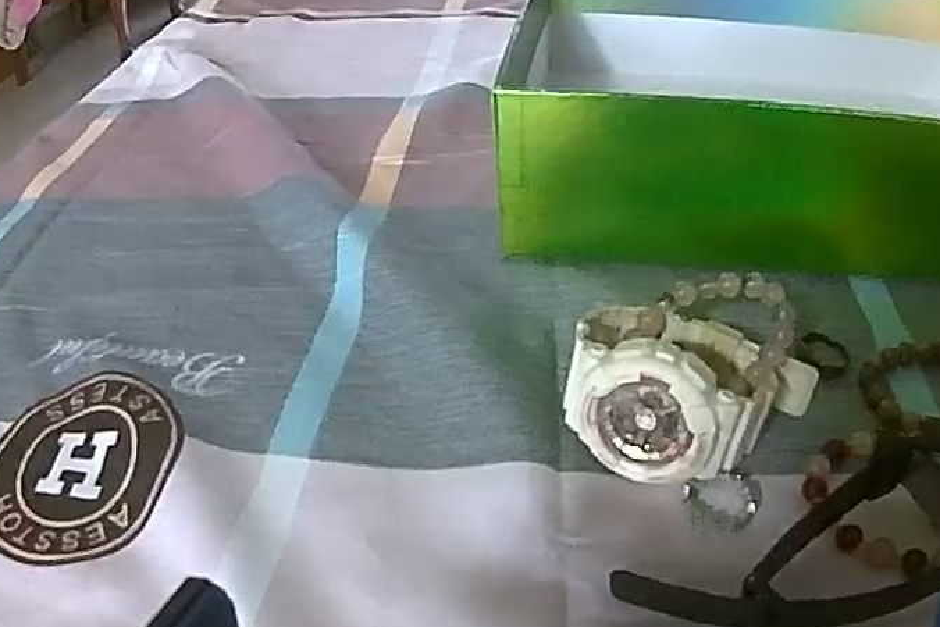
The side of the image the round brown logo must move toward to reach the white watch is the right.
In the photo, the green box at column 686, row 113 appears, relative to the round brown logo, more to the right.
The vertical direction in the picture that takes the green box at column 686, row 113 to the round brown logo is down.
